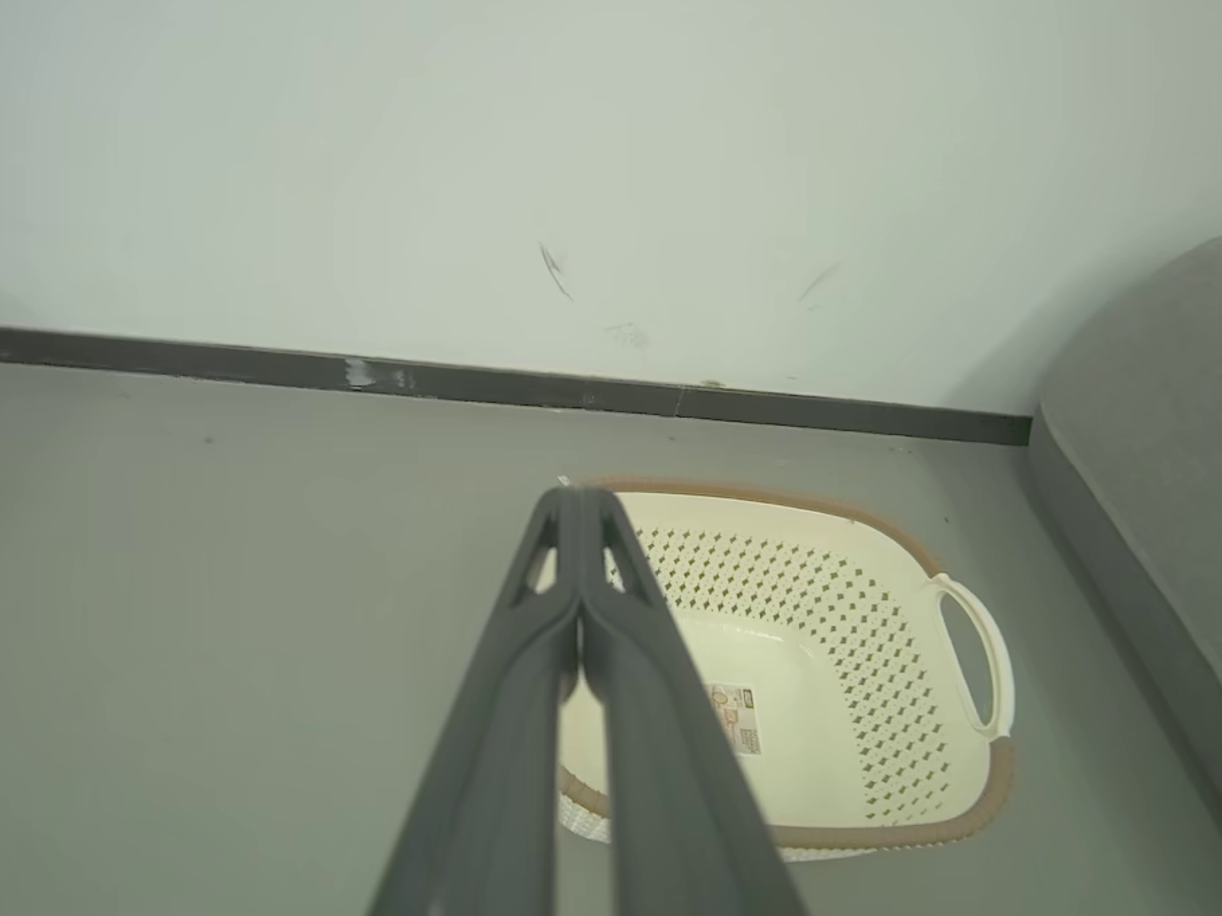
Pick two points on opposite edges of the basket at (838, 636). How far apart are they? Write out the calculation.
True size ≈ 23.3 cm
Edge pixels: (769, 496), (939, 842)
Size in the image = √((939 − 769)² + (842 − 496)²) = 386 px
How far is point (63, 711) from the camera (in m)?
0.474
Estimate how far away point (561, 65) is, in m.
0.514
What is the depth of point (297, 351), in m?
0.719
